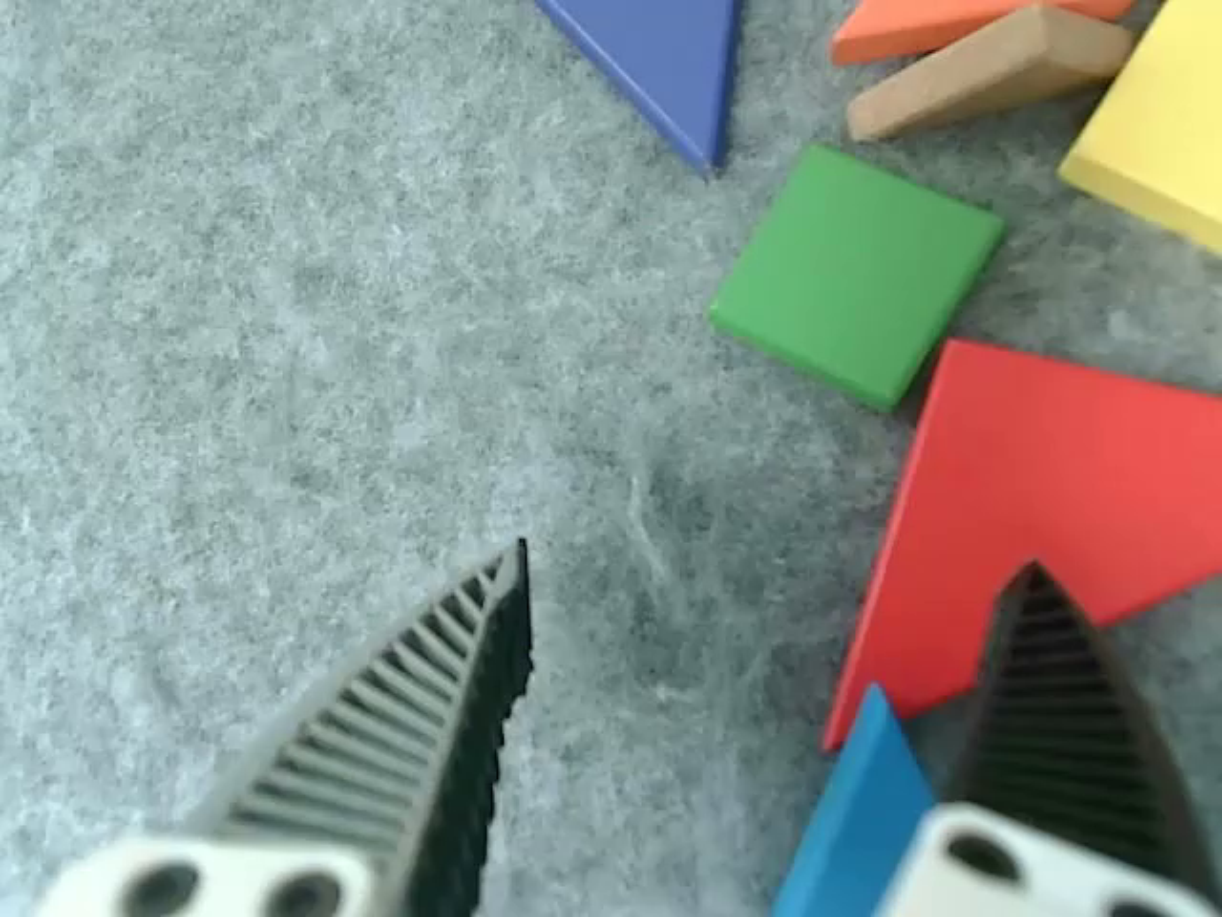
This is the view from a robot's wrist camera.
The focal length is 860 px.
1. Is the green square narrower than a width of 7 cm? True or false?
True.
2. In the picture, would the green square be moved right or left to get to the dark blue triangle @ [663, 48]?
Left.
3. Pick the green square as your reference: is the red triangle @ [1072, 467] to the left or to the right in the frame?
Right.
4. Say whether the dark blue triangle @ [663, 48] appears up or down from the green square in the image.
Up.
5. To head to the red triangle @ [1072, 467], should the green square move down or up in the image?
Down.
